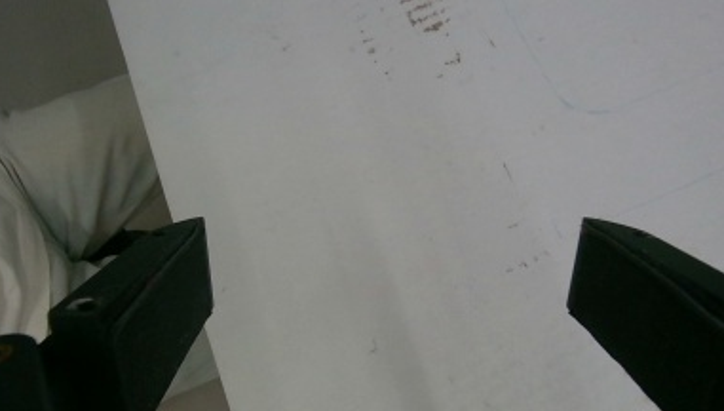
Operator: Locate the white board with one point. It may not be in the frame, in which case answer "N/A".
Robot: (443, 176)
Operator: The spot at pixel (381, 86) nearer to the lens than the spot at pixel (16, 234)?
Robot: Yes
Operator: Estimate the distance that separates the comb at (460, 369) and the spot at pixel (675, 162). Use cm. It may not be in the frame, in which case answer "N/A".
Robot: N/A
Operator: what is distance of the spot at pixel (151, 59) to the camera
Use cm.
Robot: Approximately 32.3 cm
